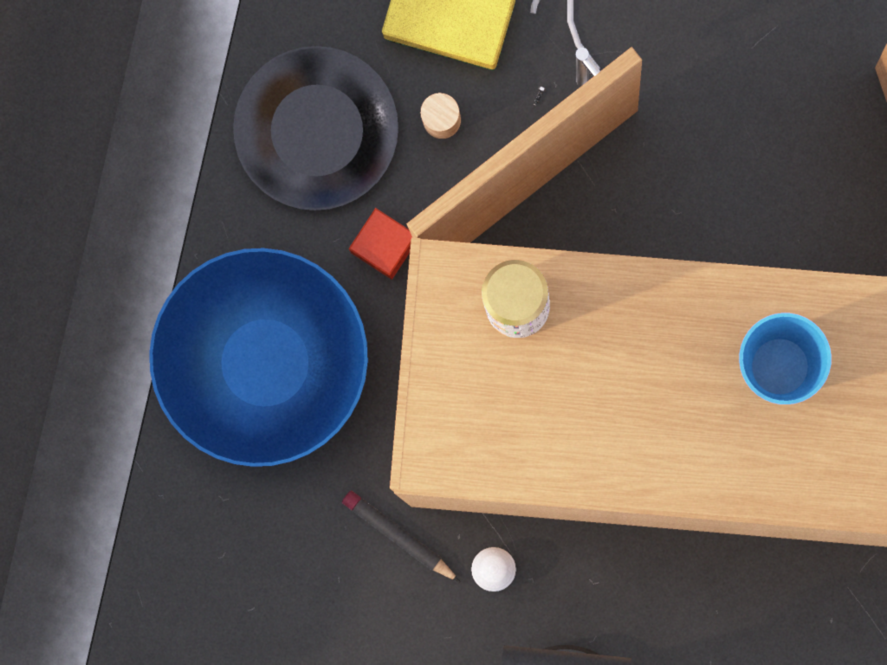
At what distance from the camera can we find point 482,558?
362.1 cm

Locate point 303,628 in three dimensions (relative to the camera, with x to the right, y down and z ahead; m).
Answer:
(-0.127, 0.268, 3.656)

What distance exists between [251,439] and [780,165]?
0.541 meters

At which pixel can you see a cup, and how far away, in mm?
(785,358), 3331 mm

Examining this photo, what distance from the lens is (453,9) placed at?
365.7 cm

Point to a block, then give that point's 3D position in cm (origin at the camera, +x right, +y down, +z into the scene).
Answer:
(382, 243), at (-5.5, -8.0, 363.6)

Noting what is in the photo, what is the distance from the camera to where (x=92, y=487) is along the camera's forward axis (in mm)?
4487

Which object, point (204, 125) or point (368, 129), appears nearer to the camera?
point (368, 129)

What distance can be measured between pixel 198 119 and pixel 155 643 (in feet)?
3.285

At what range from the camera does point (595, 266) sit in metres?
3.347

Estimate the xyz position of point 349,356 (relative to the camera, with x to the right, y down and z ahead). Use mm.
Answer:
(-85, 21, 3639)

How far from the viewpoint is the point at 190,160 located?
4.511 meters

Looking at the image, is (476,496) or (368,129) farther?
(368,129)

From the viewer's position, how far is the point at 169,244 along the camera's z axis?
4.505 m

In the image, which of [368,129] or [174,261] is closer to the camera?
[368,129]

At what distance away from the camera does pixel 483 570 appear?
11.865 ft

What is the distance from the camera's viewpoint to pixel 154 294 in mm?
4501

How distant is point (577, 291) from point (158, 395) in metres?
0.455

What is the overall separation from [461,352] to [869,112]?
54.3 cm
